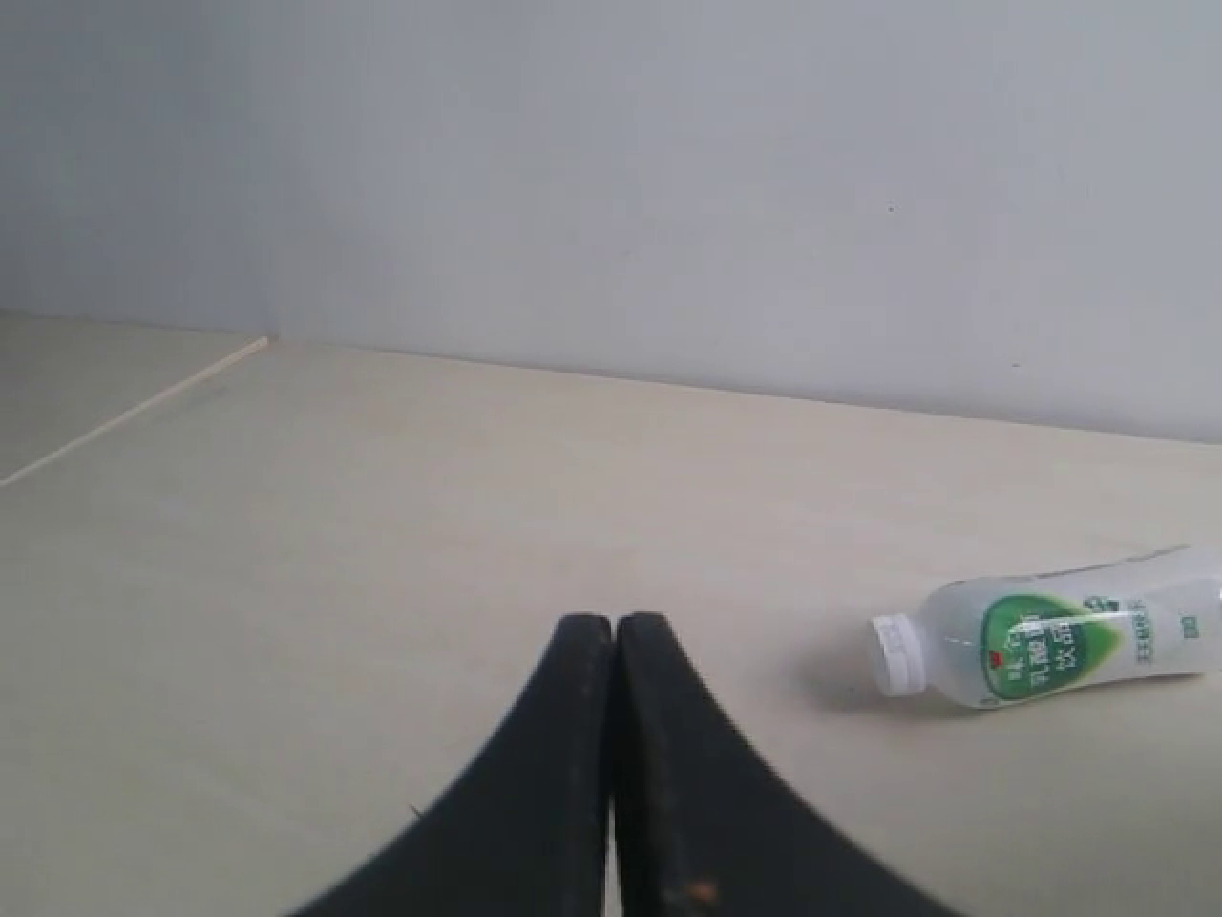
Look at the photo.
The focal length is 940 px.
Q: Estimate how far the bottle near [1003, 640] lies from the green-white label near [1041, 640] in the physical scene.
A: 1.9 centimetres
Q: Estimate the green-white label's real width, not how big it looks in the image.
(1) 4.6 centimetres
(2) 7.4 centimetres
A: 1
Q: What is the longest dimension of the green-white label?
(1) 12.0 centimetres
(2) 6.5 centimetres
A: 2
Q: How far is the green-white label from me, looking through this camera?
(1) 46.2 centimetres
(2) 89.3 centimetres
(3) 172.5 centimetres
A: 1
